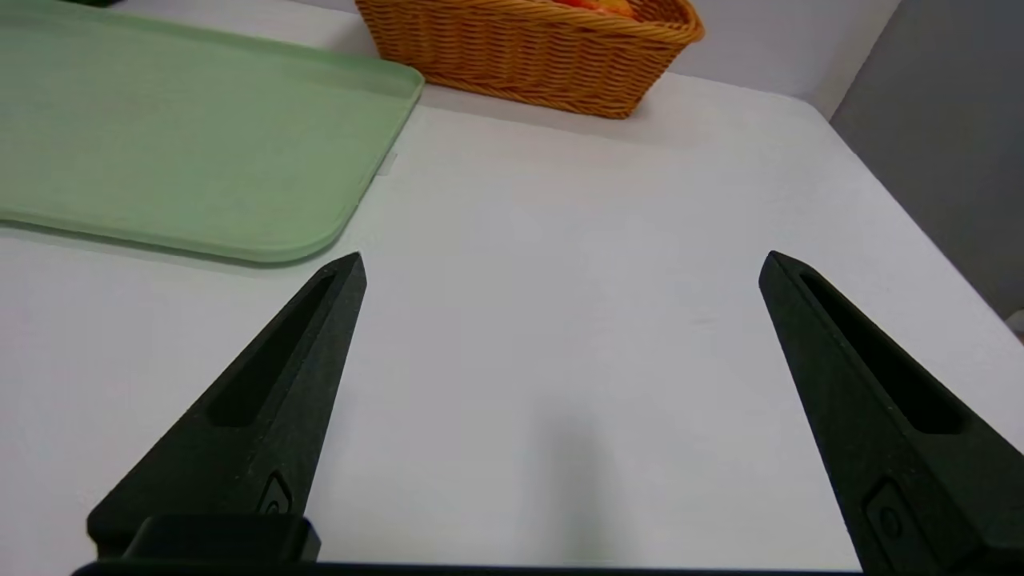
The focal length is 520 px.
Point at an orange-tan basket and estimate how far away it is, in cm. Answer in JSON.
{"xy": [542, 53], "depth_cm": 41.1}
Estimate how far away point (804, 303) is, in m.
0.100
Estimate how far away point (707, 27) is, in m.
0.550
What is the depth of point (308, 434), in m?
0.086
